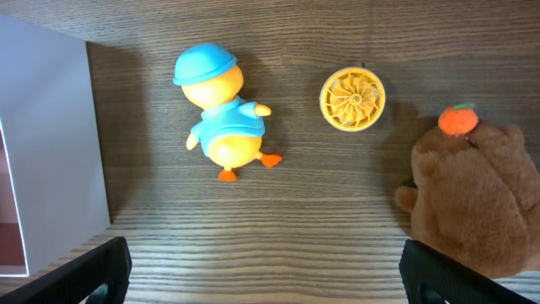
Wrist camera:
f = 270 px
(1) Is the brown plush toy @ [473, 203] nearer the camera than the yellow disc @ [353, 96], or is it the reverse? Answer in a sentence.
Solution: Of the brown plush toy @ [473, 203] and the yellow disc @ [353, 96], the camera is closer to the brown plush toy.
(2) Compared to 3 centimetres, is the yellow disc @ [353, 96] wider? Reply YES or NO.
Solution: YES
(3) How far does the yellow disc @ [353, 96] sit from the brown plush toy @ [473, 203] (centimeters)? Answer in a sentence.
Solution: The distance from the brown plush toy @ [473, 203] to the yellow disc @ [353, 96] is 10.9 centimetres.
